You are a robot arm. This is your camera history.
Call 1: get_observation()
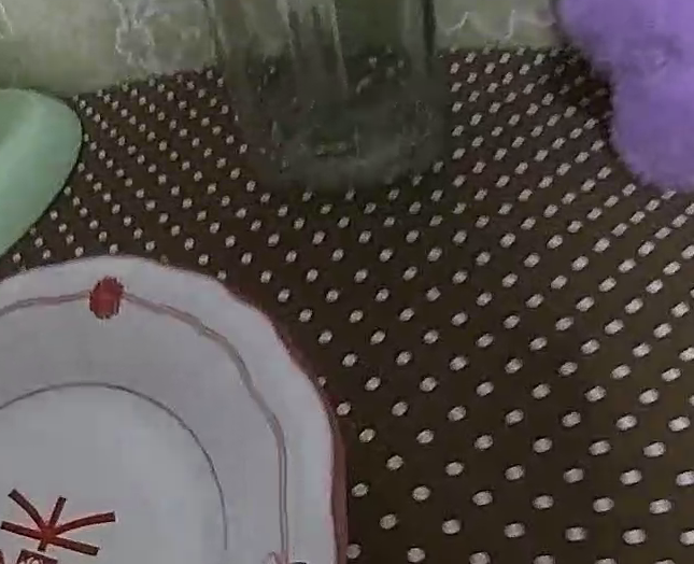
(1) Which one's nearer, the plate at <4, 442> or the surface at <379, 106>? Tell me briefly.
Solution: The plate at <4, 442>, I think.
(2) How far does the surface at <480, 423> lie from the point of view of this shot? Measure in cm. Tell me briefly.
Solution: That's 17.7 centimetres.
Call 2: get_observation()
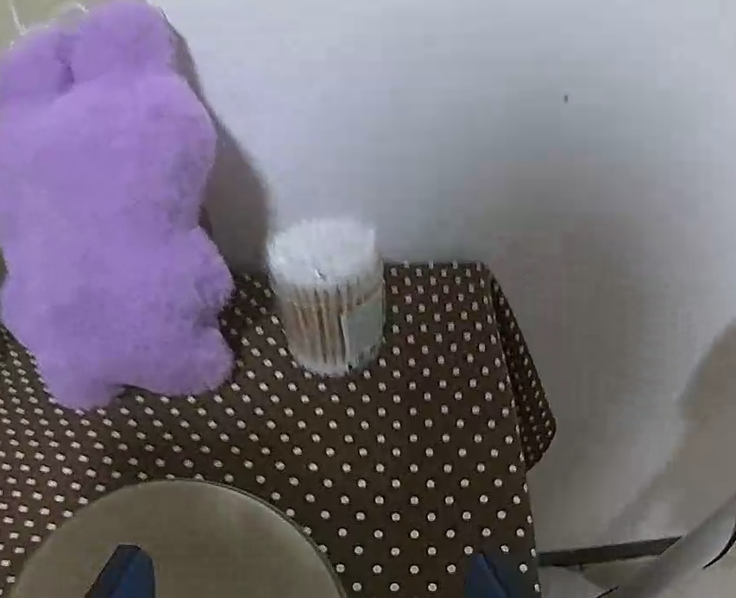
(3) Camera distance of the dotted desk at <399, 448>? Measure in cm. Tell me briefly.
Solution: It's roughly 25.3 centimetres from the lens.
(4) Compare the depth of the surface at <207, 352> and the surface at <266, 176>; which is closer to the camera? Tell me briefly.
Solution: The surface at <207, 352> is closest.
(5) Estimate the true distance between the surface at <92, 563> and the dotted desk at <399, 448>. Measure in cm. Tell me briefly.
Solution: That's roughly 15.2 centimetres.
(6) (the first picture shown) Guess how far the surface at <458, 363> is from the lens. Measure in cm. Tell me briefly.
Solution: About 19.2 centimetres from the camera.
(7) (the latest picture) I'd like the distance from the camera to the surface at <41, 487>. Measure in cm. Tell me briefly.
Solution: About 23.9 centimetres from the camera.
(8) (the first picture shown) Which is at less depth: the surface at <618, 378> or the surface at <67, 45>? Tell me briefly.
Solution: The surface at <618, 378>, I think.
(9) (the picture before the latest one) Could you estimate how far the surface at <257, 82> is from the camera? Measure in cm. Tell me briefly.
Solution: That's 21.0 centimetres.
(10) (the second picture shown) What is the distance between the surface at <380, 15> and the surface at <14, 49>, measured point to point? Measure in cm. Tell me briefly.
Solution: ~20.1 centimetres
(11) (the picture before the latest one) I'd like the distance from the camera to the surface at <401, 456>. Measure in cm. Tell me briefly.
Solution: Roughly 17.3 centimetres.
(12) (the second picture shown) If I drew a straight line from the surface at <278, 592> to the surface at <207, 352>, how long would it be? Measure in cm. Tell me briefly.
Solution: 14.5 centimetres or so.
